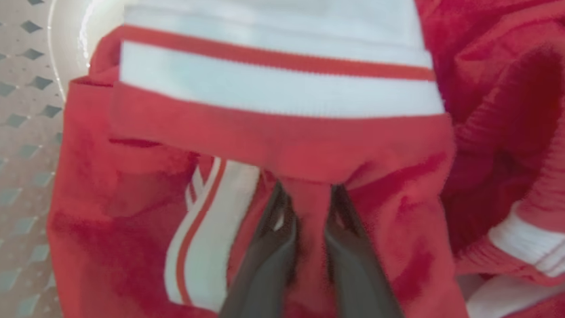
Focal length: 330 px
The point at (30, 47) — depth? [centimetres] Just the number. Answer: 13.9
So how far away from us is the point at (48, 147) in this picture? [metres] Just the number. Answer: 0.146
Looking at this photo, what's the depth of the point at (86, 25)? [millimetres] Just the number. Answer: 151
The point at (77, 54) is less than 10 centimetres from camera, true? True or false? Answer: false
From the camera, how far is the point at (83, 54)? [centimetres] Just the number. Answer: 15.4
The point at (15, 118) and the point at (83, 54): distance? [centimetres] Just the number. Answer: 3.9
